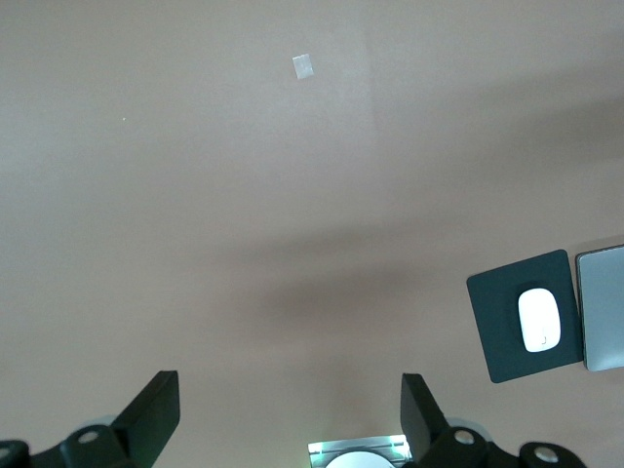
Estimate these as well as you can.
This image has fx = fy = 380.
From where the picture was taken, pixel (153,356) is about sixty-six centimetres away.
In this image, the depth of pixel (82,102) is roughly fifty-six centimetres.
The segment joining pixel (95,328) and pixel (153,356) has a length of eleven centimetres.
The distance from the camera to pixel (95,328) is sixty-five centimetres.
